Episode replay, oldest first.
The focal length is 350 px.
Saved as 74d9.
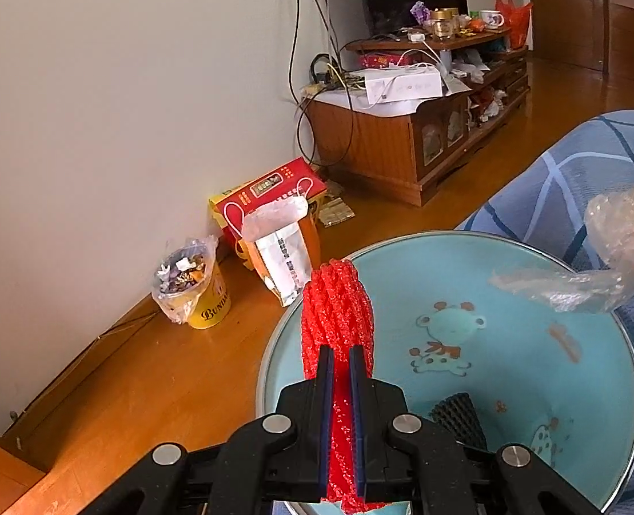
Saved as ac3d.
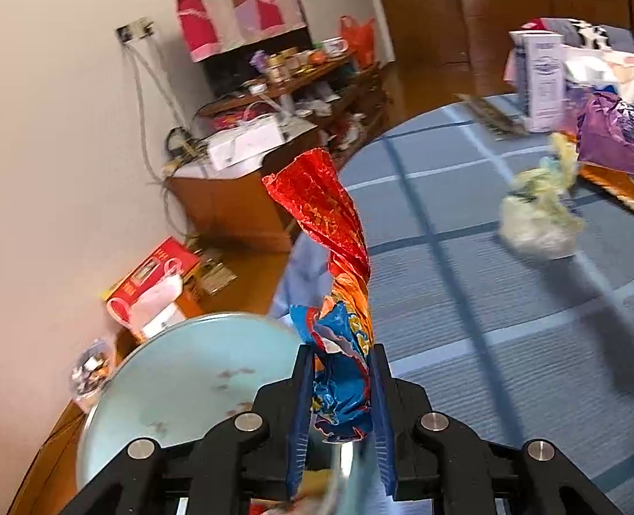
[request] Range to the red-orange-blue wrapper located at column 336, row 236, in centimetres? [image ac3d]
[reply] 16.2 cm.
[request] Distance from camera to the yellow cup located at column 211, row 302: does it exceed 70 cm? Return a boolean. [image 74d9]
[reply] True
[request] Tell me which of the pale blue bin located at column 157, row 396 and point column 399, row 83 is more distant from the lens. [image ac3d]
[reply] Point column 399, row 83.
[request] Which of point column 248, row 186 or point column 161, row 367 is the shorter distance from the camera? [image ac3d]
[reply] Point column 161, row 367.
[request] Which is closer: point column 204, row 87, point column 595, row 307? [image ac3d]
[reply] Point column 595, row 307.
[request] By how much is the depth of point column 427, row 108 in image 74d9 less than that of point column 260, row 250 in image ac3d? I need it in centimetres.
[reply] 33.8 cm.
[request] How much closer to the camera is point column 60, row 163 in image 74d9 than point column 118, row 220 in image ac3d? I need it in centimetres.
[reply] 37.0 cm.
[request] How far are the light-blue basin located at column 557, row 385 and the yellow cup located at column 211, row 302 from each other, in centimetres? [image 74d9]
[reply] 93.3 cm.
